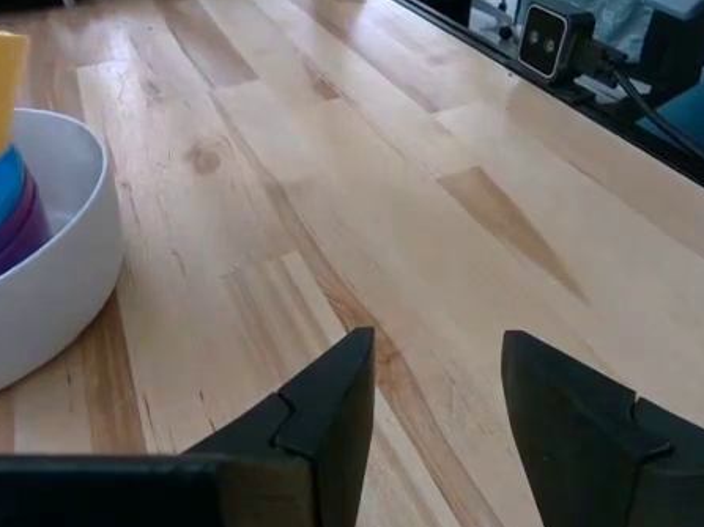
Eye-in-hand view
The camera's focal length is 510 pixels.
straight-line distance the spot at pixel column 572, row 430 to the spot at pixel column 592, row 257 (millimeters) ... 207
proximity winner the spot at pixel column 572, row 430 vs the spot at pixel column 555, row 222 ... spot at pixel column 572, row 430
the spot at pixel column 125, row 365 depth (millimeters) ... 225
